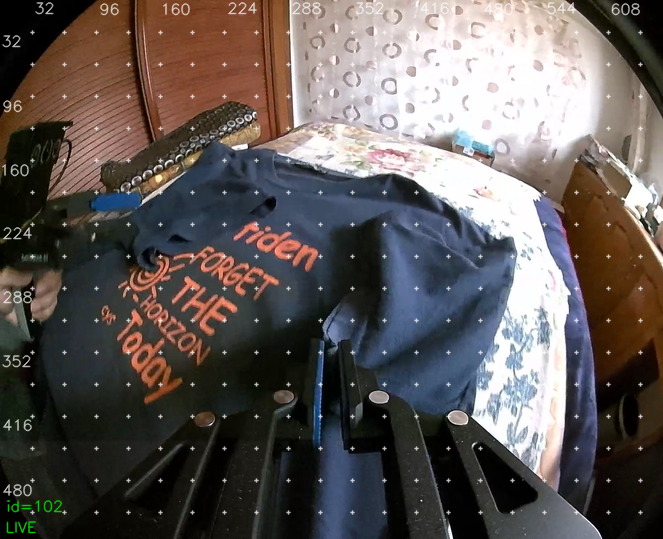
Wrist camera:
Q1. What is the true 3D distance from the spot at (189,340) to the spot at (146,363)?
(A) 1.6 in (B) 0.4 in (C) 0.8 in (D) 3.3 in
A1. A

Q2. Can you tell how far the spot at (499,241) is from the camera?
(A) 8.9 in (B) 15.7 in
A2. A

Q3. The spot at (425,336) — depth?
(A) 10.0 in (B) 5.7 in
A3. B

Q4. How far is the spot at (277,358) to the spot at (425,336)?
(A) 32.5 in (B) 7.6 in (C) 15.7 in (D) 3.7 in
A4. D

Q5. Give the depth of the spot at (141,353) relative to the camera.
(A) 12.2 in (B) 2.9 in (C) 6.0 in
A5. C

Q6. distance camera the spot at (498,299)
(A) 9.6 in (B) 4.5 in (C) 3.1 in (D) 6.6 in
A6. D

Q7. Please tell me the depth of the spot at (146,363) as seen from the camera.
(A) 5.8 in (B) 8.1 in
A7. A

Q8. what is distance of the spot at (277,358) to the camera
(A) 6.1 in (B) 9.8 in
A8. A

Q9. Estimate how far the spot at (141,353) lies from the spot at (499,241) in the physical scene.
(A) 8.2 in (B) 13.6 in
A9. B

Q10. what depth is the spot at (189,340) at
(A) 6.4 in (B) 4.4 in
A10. A

